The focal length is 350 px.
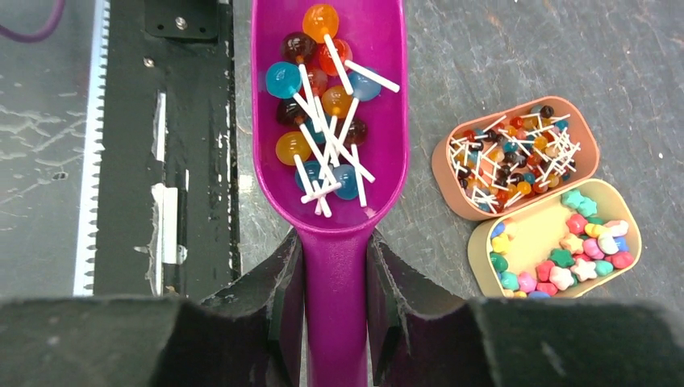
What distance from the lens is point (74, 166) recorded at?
30.9 centimetres

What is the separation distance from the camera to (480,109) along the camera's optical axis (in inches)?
16.58

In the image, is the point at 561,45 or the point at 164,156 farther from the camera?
the point at 561,45

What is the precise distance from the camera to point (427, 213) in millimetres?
375

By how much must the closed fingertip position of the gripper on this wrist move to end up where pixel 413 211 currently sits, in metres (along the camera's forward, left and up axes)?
(0.223, -0.079, -0.001)

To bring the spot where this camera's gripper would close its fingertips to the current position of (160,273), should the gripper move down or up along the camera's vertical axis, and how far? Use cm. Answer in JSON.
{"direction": "down", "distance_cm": 5.3}

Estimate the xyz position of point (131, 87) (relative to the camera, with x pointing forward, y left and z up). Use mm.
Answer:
(334, 202, 104)

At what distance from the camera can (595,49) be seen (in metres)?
0.49

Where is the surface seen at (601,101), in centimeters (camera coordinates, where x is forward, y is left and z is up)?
(46.8, -35.3, 12.7)

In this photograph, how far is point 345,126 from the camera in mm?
141

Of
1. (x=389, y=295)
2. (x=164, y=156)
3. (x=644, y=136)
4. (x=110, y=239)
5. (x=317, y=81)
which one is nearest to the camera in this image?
(x=389, y=295)

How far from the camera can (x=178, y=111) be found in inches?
13.42

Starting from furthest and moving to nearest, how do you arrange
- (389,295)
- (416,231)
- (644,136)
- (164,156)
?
(644,136) > (416,231) > (164,156) > (389,295)

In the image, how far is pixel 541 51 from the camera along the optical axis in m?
0.47

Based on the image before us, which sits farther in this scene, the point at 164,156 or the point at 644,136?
the point at 644,136

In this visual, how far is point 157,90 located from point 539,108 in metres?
0.41

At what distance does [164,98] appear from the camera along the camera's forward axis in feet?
1.11

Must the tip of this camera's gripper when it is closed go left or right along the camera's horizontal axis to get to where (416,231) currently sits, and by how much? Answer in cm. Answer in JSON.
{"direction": "right", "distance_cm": 8.2}

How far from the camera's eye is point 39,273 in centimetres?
28.6

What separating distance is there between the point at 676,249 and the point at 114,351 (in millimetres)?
604

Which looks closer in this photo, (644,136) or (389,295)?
(389,295)

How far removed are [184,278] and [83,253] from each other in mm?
85

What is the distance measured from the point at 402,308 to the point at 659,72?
663mm

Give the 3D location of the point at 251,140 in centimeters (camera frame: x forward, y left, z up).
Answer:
(35.2, 9.0, 5.5)

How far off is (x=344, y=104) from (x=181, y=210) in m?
0.24

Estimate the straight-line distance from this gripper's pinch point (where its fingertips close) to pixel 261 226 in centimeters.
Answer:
20.0

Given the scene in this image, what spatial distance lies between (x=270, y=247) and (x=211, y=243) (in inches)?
2.12
